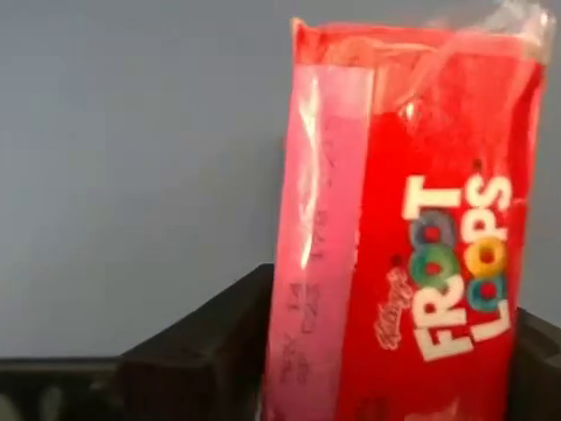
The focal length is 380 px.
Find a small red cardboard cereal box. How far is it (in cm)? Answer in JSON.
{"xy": [416, 98], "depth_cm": 6.2}
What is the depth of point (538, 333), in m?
0.065
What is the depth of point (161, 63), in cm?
16.2
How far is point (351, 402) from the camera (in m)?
0.066
